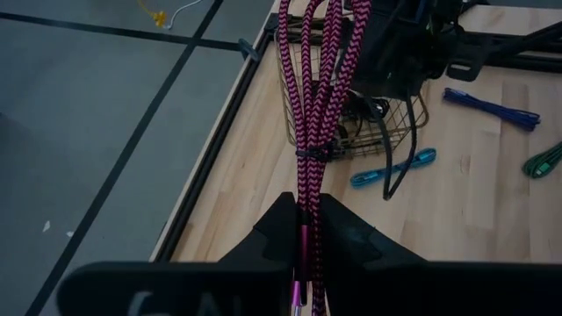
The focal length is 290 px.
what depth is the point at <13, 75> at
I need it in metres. 2.31 m
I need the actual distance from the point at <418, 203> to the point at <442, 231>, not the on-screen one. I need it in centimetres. 6 cm
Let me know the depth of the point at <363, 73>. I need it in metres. 0.29 m
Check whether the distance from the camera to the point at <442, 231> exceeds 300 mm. Yes
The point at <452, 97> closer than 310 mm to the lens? No
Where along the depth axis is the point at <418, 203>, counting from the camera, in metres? 0.50 m
